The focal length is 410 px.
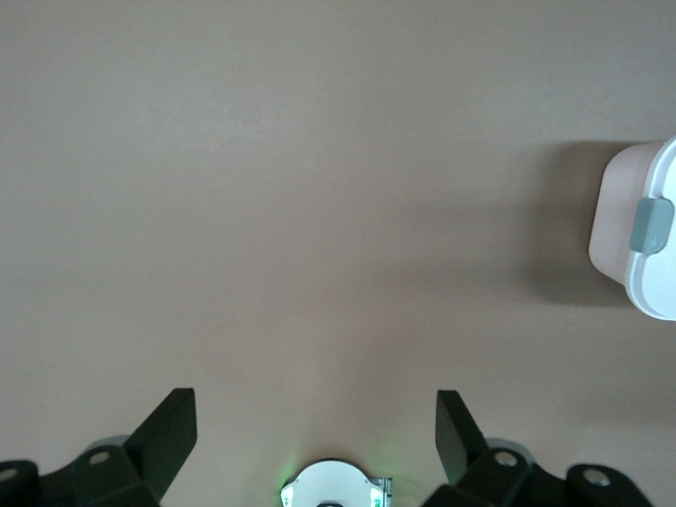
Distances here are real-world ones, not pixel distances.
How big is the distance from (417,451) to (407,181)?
0.485 m

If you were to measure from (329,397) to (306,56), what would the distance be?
549 millimetres

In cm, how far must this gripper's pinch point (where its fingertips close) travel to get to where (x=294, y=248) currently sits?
49.6

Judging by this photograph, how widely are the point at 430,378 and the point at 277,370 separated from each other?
264 millimetres

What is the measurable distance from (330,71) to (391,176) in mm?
176

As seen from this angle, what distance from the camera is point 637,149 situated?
1.821 ft

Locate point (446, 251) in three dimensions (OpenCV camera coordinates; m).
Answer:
(0.166, -0.010, 0.649)

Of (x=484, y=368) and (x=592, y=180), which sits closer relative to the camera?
(x=592, y=180)

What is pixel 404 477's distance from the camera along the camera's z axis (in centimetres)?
75.6

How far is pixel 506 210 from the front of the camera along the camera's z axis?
0.632 metres

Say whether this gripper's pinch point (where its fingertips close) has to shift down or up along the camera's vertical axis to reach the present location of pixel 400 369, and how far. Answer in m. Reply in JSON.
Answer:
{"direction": "down", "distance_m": 0.128}

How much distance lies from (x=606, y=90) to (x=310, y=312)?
555 millimetres

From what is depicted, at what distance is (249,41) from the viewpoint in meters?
0.577

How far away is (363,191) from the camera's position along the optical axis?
0.628 m

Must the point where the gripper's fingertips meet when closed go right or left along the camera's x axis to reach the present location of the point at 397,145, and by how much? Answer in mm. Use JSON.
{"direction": "right", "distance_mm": 94}

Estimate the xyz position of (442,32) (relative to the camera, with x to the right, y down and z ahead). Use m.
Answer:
(0.141, -0.317, 0.571)

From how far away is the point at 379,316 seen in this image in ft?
2.221

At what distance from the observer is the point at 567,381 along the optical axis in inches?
27.65

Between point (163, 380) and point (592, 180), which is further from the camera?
point (163, 380)

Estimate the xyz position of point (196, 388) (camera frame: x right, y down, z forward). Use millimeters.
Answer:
(-253, 228, 714)

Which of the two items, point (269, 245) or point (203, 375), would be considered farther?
point (203, 375)

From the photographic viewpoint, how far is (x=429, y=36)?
0.573 m

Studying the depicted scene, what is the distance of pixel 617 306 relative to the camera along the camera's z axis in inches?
26.31

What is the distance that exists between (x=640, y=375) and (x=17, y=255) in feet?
3.482

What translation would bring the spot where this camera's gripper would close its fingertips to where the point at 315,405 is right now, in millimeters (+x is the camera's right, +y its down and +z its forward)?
(-36, 197, 555)
